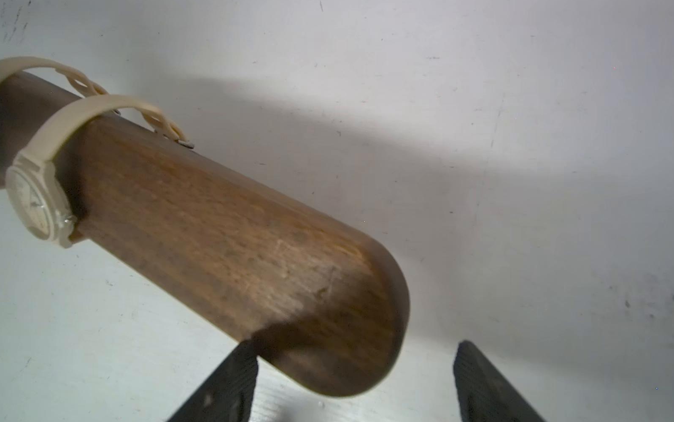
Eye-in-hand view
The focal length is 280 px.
1. When you look at this picture and think about how far things are from the camera, which would you say is nearer, the surface at (404, 303) or the surface at (498, 240)?
the surface at (404, 303)
2. Does the surface at (96, 401) appear deeper in the image than the surface at (470, 133)? True or false?
true
3. At what distance from the camera does the surface at (418, 12) appear? Report lengths in cm.
19.1 centimetres
4. Guess how far the surface at (395, 347) is from the lens. Report lengths in cm.
8.3 centimetres
